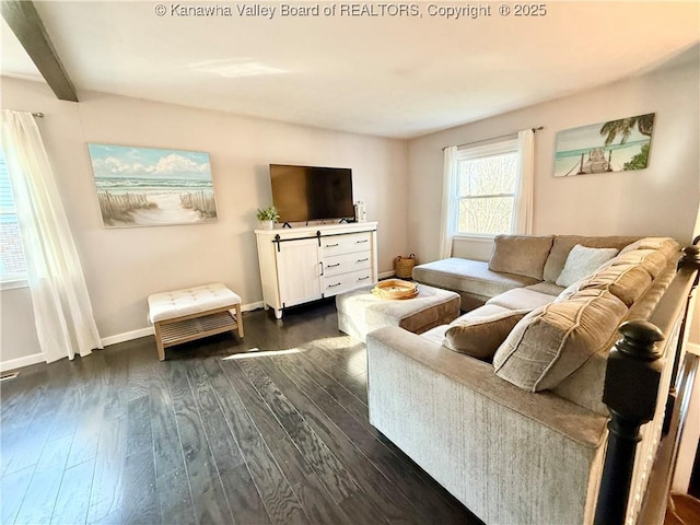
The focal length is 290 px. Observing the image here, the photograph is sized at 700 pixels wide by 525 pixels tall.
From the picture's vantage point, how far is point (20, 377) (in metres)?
2.29

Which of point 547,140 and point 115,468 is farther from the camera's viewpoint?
point 547,140

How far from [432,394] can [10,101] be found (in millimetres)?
3683

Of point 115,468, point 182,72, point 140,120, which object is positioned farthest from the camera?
point 140,120

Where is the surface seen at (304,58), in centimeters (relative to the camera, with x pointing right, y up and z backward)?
(-33, 147, -208)

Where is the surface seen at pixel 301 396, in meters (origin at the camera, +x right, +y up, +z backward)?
(-0.33, -0.91, -1.95)

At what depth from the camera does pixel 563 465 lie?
806 mm

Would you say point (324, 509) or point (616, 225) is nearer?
point (324, 509)

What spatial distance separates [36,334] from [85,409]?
1207 mm

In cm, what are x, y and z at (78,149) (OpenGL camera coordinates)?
(-240, 100, -254)

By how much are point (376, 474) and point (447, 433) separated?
484 mm

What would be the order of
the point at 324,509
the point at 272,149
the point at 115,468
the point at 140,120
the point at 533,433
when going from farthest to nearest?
1. the point at 272,149
2. the point at 140,120
3. the point at 115,468
4. the point at 324,509
5. the point at 533,433

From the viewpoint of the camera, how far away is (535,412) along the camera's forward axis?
865mm

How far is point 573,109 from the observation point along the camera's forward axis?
301 cm

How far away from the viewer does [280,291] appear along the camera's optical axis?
10.8ft

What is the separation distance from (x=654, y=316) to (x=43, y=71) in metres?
3.67

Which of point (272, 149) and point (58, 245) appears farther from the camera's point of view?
point (272, 149)

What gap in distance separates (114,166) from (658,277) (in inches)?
161

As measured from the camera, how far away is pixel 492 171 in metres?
3.83

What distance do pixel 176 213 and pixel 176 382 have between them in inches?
67.4

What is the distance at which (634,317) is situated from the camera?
3.33 ft

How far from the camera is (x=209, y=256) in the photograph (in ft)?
10.8

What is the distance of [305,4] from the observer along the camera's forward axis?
61.7 inches
